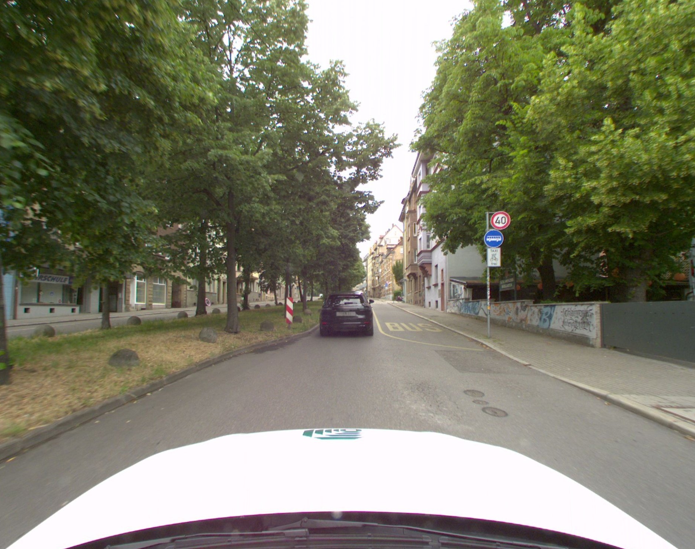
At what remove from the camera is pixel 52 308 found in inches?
822

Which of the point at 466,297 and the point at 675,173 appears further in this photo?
the point at 466,297

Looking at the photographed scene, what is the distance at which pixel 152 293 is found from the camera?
102ft

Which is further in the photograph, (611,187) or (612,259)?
(612,259)

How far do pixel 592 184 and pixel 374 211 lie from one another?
597cm

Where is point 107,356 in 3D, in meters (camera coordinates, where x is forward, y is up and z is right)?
(6.76, -1.60, -4.71)

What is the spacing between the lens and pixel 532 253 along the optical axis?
16506mm

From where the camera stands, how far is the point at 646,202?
9324 mm

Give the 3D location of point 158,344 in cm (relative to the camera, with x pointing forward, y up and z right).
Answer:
(842, -167, -460)

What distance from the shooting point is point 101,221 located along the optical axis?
6561 millimetres

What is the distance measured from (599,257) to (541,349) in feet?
12.9

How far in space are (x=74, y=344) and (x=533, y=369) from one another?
10.0 m

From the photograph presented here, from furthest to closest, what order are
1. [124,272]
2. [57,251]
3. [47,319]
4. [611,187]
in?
[47,319], [611,187], [124,272], [57,251]

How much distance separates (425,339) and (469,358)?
3305 mm

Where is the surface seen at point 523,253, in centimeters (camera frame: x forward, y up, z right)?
(1637, 85, 768)

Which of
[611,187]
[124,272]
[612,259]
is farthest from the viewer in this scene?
[612,259]

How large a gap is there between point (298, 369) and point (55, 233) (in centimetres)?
475

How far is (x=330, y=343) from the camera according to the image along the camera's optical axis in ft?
36.8

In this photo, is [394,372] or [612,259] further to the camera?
[612,259]

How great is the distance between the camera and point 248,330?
12.2 metres

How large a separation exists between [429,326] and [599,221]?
8.44 meters

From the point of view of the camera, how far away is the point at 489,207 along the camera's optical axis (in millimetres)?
15279

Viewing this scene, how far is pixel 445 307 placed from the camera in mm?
28076
